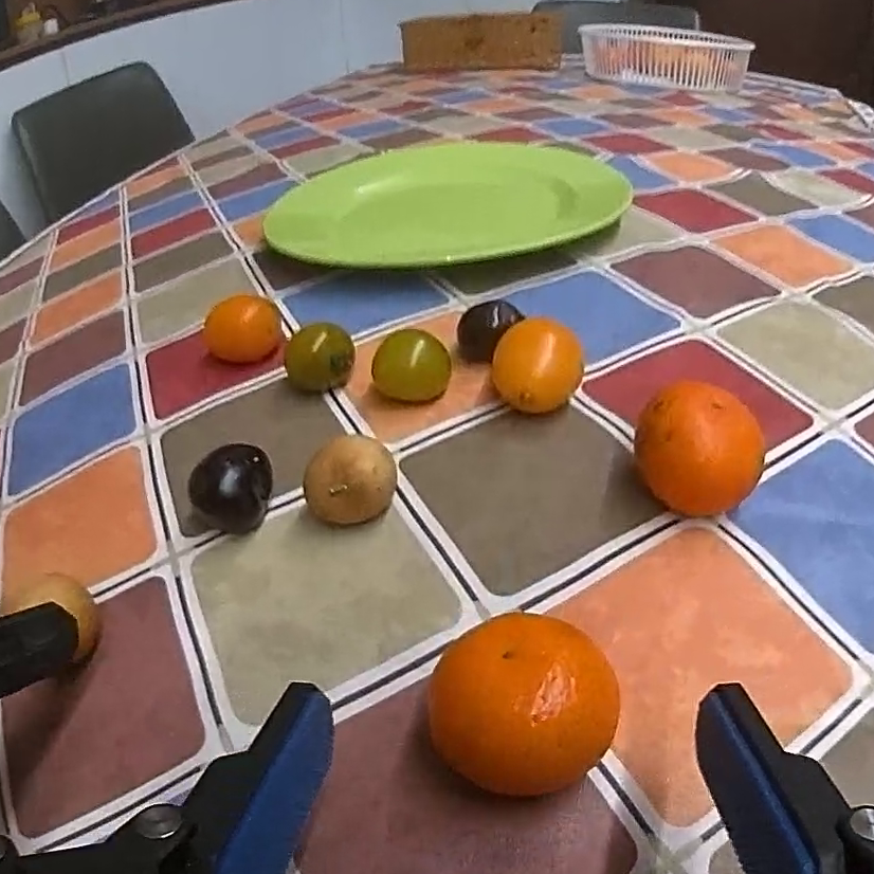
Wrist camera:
Prompt: Please tell me the depth of the mandarin as seen from the camera.
Options: 0.265m | 0.055m | 0.025m | 0.120m
Response: 0.120m

Prompt: In the real world, how wide is the mandarin?
Options: 0.026m | 0.017m | 0.039m | 0.011m
Response: 0.039m

Prompt: Tell me: the white basket or the dark plum, which is nearer the camera?
Options: the dark plum | the white basket
Response: the dark plum

